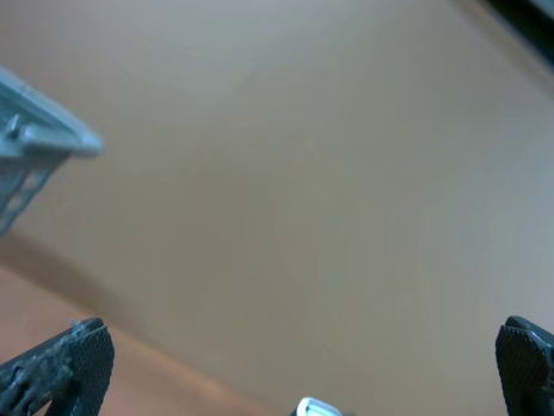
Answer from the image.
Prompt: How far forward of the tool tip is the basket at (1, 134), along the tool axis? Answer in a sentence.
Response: Measured along the approach axis, the fingertips are short of the basket by 15.1 cm.

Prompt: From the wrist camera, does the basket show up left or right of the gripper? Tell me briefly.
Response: The basket lies to the gripper's left.

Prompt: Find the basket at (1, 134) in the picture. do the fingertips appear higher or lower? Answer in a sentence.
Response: The fingertips are lower in the picture.

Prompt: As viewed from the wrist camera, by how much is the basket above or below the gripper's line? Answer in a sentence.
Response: In the eye-in-hand camera, the up/down gap between the gripper's aim and the basket is 0.8 cm up.

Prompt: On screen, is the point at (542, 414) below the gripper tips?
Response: Yes.

